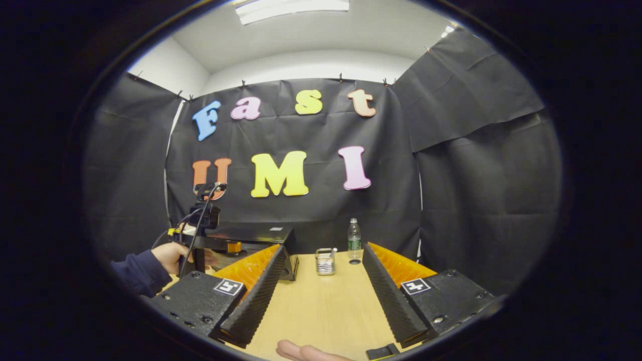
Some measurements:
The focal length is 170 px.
Q: depth of the point at column 270, row 186
A: About 93.1 cm.
Q: In three-dimensional space, how far apart are the point at column 283, row 286 and the point at column 308, row 258?
A: Approximately 31.0 cm.
Q: Taking depth into account, what's the distance between the point at column 379, row 226 and the point at column 345, row 99?
A: The distance is about 103.7 cm.
Q: is the point at column 212, row 113 closer than 160 cm to the camera
Return a boolean.
A: true
Q: How far off is the point at column 345, row 99 from whoever took this picture?
A: Estimated at 102.9 cm.
Q: Guess how far the point at column 379, row 226 is from the lens.
A: 93.1 cm from the camera.
